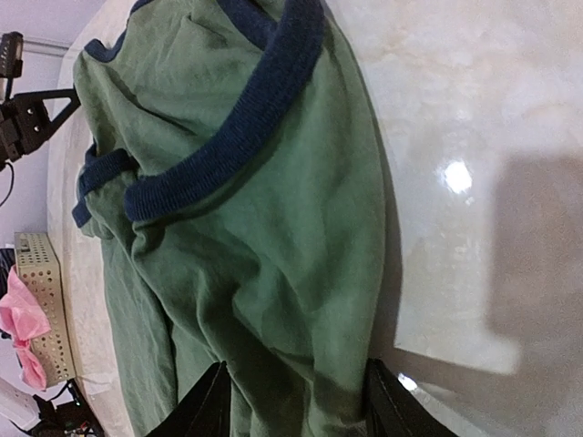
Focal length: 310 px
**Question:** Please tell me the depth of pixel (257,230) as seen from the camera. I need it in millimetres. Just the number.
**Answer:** 106

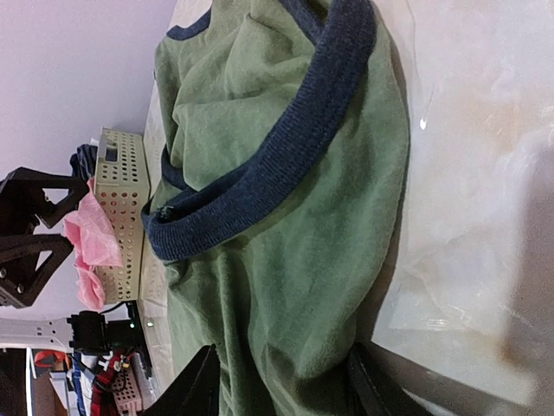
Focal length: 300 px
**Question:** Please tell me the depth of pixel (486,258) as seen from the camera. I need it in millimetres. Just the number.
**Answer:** 63

